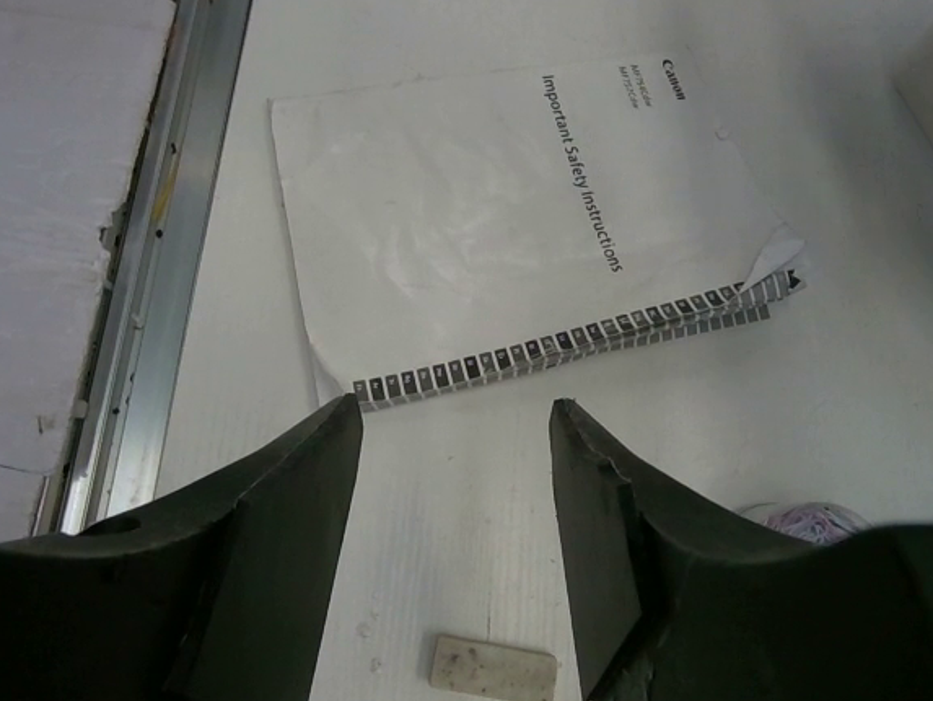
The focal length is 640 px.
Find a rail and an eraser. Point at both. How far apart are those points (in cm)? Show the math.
Rail: pixel (171, 237), depth ≈ 33.3 cm
Eraser: pixel (494, 669), depth ≈ 27.5 cm
Gap across the image ≈ 25.9 cm
Depth gap = 33.3 - 27.5 = 5.8 cm
Total distance = √(gap across the image² + depth gap²) = √(25.9² + 5.8²) = 26.5 cm
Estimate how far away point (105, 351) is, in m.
0.307
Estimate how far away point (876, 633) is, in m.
0.035
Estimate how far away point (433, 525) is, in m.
0.299
